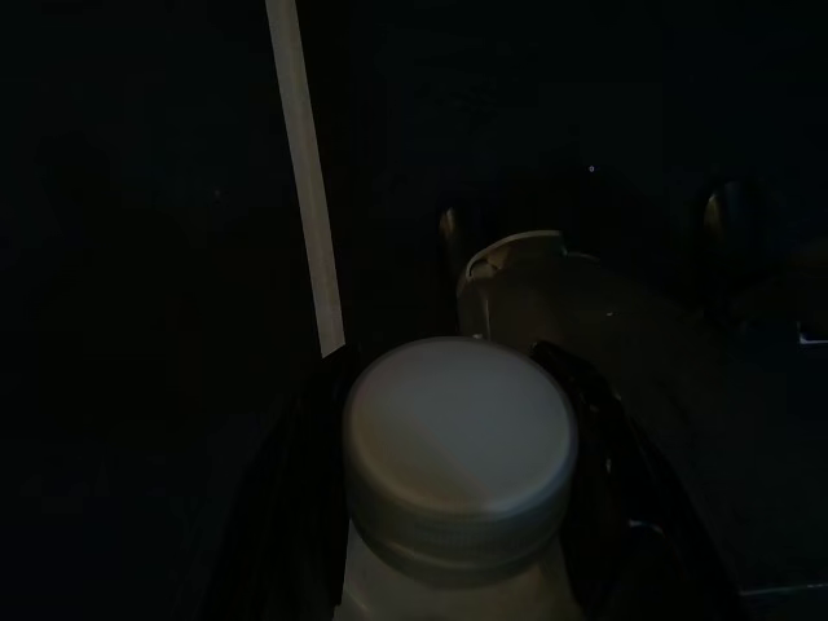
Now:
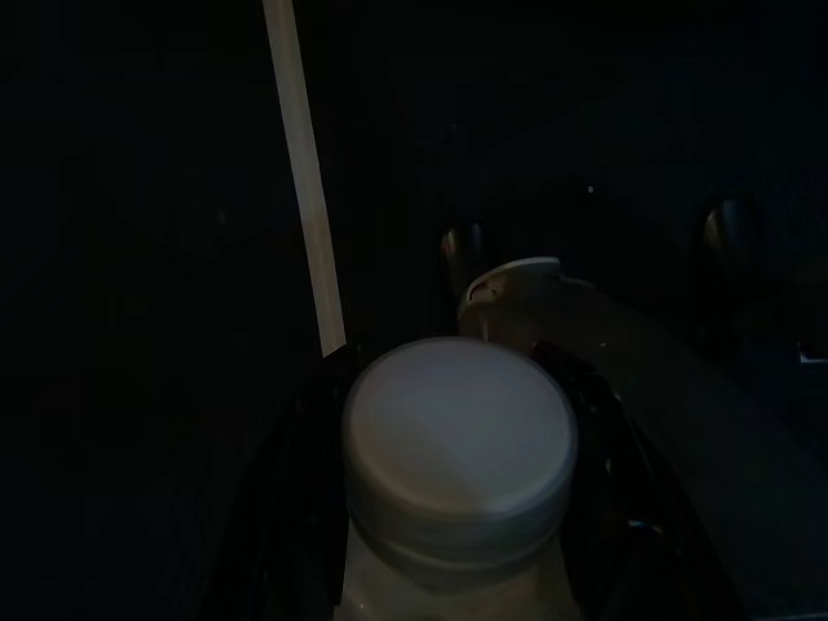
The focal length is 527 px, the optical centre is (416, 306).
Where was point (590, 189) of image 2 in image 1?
[591, 169]
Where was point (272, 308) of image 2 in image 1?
[271, 290]
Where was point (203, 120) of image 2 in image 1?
[202, 98]
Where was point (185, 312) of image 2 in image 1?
[183, 293]
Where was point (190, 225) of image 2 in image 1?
[189, 205]
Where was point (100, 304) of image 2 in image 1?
[97, 284]
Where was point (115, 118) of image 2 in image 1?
[113, 95]
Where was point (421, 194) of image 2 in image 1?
[422, 175]
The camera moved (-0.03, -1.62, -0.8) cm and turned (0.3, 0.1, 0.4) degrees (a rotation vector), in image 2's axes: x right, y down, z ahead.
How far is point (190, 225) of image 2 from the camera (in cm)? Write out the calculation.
In image 1: (189, 205)
Lens distortion: small
Corrected for the turn = (189, 205) rotated by (-0.3, -0.1, -0.4) degrees = (187, 209)
Disparity in y = 209 - 225 = -16 px
Pixels from centre = 209 - 306 = -97 px
Depth = (focal length * move down - pixels from centre * move ahead) / disparity = (527 * (-1.62) - (-97) * (-0.8)) / (-16) = (-853.74 - 77.6) / (-16) = -931.34 / (-16) = 58.2 cm
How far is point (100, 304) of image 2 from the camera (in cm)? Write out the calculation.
In image 1: (97, 284)
Lens distortion: small
Corrected for the turn = (97, 284) rotated by (-0.3, -0.1, -0.4) degrees = (96, 289)
Disparity in y = 289 - 304 = -15 px
Pixels from centre = 289 - 306 = -17 px
Depth = (focal length * move down - pixels from centre * move ahead) / disparity = (527 * (-1.62) - (-17) * (-0.8)) / (-15) = (-853.74 - 13.6) / (-15) = -867.34 / (-15) = 57.8 cm
